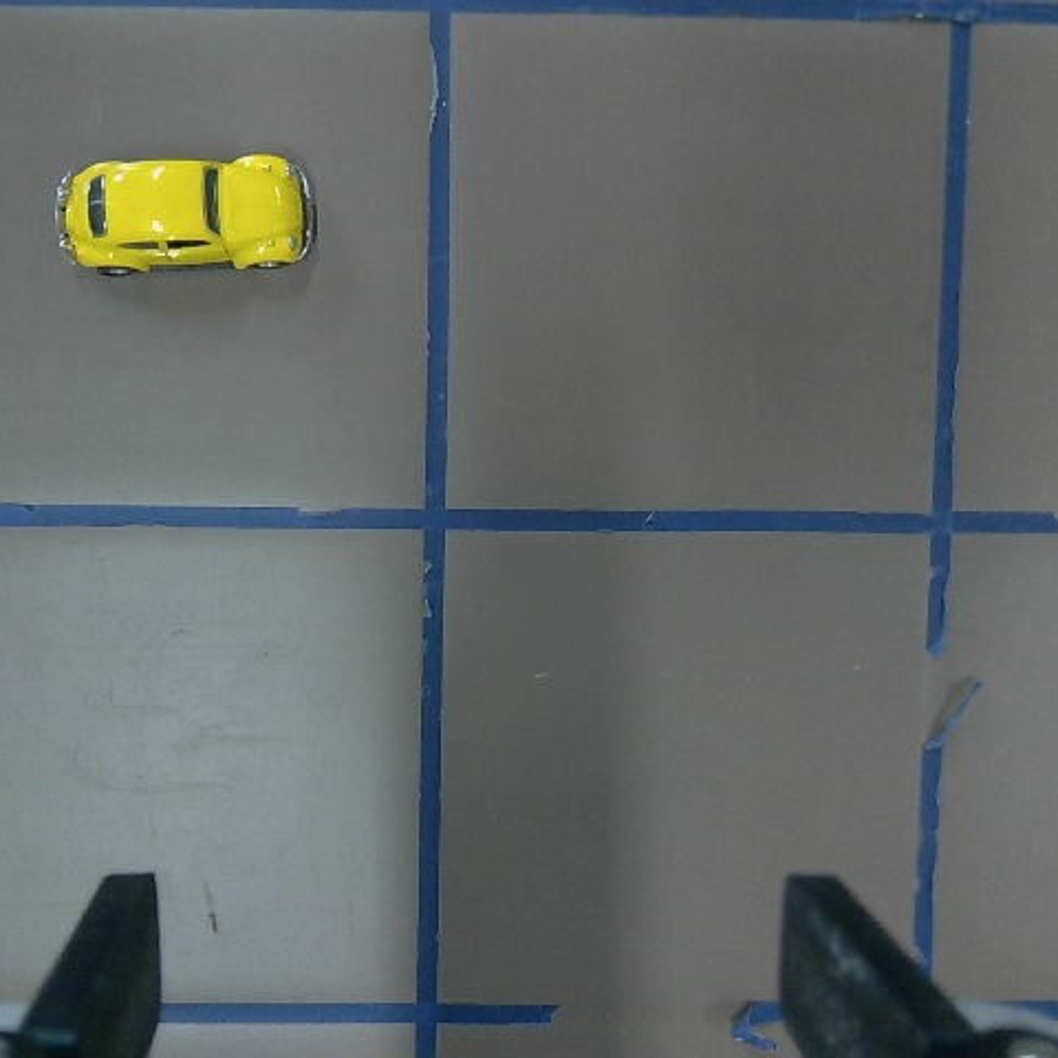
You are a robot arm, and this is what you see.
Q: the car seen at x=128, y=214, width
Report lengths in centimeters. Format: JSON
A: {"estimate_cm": 4.6}
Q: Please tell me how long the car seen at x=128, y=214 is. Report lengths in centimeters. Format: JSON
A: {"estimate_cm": 11.3}
